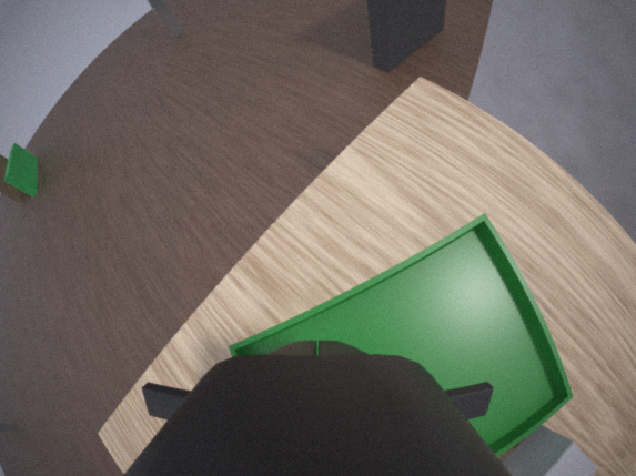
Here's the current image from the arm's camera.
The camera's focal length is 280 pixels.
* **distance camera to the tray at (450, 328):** 16.2 cm
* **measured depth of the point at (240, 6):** 161.5 cm
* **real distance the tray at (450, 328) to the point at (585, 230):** 15.7 cm
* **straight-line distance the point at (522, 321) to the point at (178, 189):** 119.6 cm
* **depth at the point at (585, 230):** 15.8 cm
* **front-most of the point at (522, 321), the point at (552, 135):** the point at (522, 321)
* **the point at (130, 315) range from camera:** 91.7 cm
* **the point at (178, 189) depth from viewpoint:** 105.5 cm
